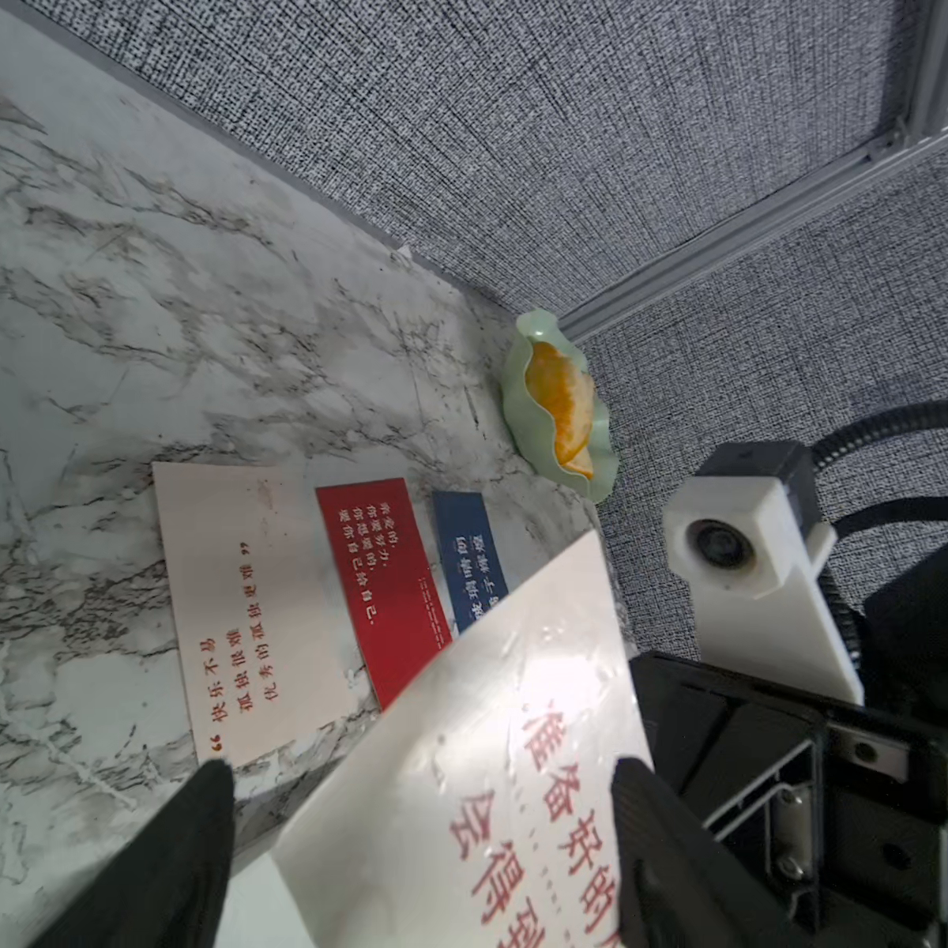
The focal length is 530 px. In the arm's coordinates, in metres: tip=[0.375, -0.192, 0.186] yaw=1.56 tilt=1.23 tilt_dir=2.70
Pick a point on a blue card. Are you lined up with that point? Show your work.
Blue card: at (468, 558)
Where the gripper would land if lowered straight down: (50, 810)
Gap right in the picture ~ 0.262 m
Gap up in the picture ~ 0.180 m
Picture right, in the arm's axes = (cos(yaw), sin(yaw)) = (cos(1.56), sin(1.56)) = (0.011, 1.000)
Picture up, in the arm's axes = (-sin(yaw), cos(yaw)) = (-1.000, 0.011)
Move = gap right * picture right + gap up * picture up = 0.262 * (0.011, 1.000) + 0.180 * (-1.000, 0.011) = (-0.177, 0.264) m
New position = tip + move = (0.375, -0.192) + (-0.177, 0.264) = (0.198, 0.072) m
Length of the move = sqrt((-0.177)**2 + 0.264**2) = 0.318 m
Lined up (within 0.02 m)? 0.318 >= 0.02, so no
